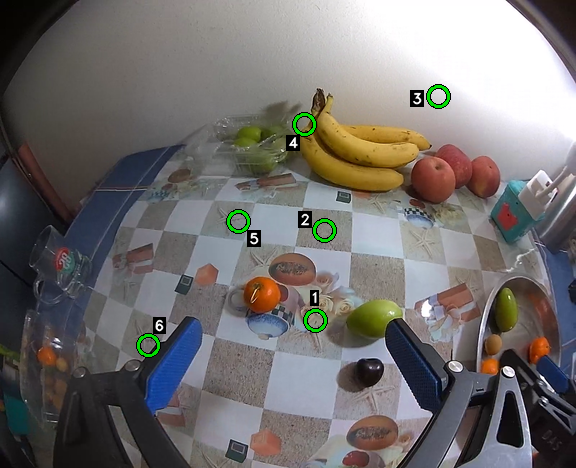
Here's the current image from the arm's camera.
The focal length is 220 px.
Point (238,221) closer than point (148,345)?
no
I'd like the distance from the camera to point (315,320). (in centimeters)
22.2cm
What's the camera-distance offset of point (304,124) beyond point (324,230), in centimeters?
8.1cm
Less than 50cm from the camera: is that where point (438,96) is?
yes
